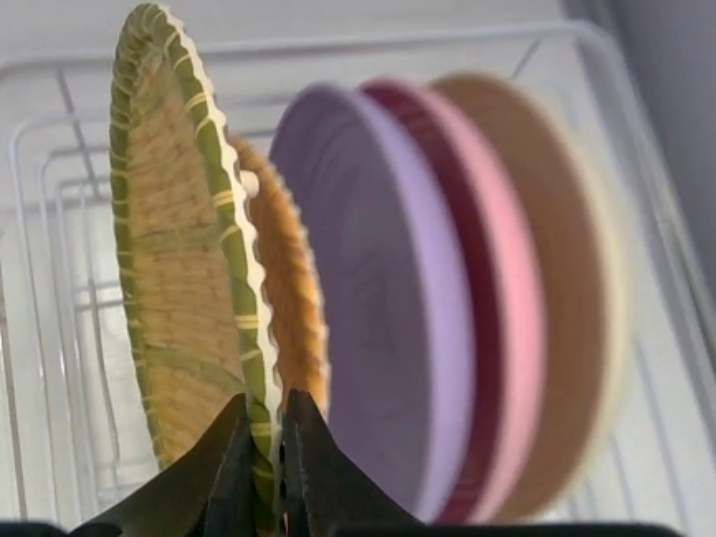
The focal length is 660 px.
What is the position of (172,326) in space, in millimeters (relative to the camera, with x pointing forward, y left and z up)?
(228, 66, -21)

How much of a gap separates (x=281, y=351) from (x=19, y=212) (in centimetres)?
23.6

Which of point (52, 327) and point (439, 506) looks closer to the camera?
point (439, 506)

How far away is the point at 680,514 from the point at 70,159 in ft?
1.432

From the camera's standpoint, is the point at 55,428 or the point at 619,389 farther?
the point at 55,428

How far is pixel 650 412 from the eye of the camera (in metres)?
0.432

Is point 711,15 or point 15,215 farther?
point 711,15

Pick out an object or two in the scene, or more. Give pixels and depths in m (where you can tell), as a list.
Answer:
- pink plate (491, 301): 0.202 m
- wire dish rack (12, 218)
- cream plate (577, 285): 0.212 m
- orange woven plate (296, 293): 0.211 m
- lavender plate (384, 318)

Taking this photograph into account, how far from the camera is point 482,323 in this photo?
8.06 inches

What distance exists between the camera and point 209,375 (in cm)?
20.4

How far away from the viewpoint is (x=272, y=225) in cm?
22.0

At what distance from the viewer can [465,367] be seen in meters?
0.200

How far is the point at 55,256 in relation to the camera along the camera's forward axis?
364mm

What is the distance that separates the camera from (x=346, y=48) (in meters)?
0.456

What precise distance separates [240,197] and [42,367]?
0.874 ft

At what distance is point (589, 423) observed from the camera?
218mm

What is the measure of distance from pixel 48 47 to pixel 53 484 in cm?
26.7

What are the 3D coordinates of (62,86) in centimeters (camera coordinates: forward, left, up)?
(37.6, 17.3, 10.7)
